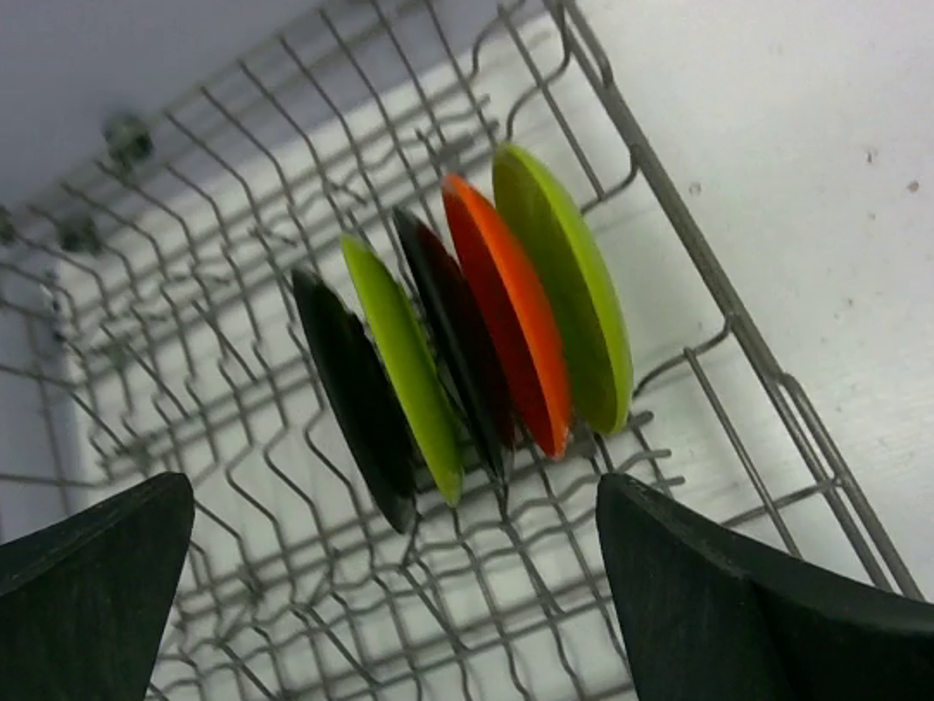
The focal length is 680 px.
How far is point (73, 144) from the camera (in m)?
0.436
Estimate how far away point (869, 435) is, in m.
0.336
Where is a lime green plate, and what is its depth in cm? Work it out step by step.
Position in the image: (534, 201)
Opposite edges: (515, 145), (624, 422)
Apparent span = √((624 − 515)² + (422 − 145)²) = 298 px
True span ≈ 12.7 cm
Depth = focal length × true span / apparent span = 680 × 12.7 / 298 = 29.0 cm
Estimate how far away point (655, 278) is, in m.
0.385
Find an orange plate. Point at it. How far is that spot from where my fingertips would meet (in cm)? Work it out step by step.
Where the fingertips would meet: at (390, 487), depth ≈ 14.9 cm
Orange plate: at (510, 296), depth ≈ 26.3 cm
Forward = object depth − fingertip depth = 26.3 − 14.9 = 11.4 cm
Right of the fingertips ≈ 4.2 cm
Down from the fingertips ≈ -6.2 cm
Total distance = √(forward² + right² + down²) = √(11.4² + 4.2² + (-6.2)²) = 13.6 cm
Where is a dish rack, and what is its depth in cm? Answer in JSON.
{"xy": [353, 667], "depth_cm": 40.3}
